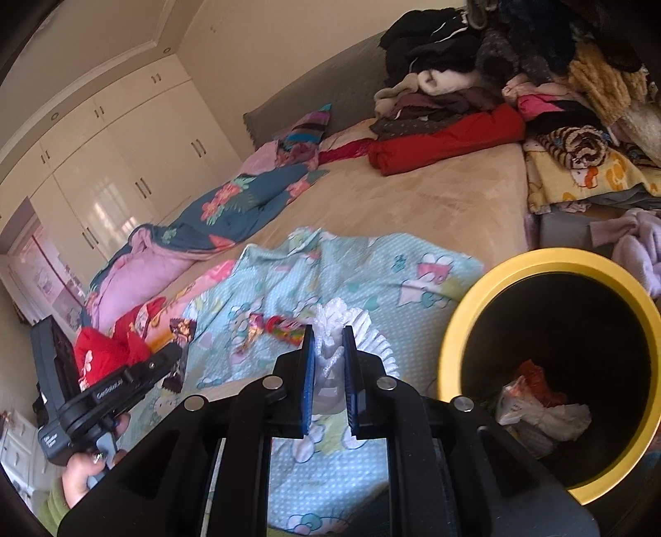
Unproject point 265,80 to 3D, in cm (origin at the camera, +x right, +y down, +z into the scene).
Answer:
(-56.2, -170.4, 174.4)

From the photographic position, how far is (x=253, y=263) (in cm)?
61.7

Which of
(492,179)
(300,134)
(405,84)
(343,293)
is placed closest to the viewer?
(343,293)

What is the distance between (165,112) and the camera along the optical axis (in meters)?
2.044

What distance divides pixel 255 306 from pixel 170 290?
771 mm

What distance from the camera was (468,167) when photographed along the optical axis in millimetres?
527

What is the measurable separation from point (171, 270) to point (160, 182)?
1.881 metres

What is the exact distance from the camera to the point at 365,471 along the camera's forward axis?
184 mm

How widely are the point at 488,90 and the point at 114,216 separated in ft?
10.067

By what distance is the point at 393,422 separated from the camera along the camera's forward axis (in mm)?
60

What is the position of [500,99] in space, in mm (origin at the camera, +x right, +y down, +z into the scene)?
(548, -549, 524)

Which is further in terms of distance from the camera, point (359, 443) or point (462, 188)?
point (462, 188)

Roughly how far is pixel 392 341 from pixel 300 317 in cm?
15.9

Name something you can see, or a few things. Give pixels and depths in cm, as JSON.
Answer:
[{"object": "yellow-rimmed black bin", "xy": [532, 264], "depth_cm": 21.7}, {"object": "crumpled white pleated wrapper", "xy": [334, 326], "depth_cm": 12.2}]

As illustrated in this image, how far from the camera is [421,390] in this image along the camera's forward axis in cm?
22.7

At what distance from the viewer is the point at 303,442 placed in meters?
0.223

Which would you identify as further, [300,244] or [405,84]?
[405,84]

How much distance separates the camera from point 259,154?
4.604 ft
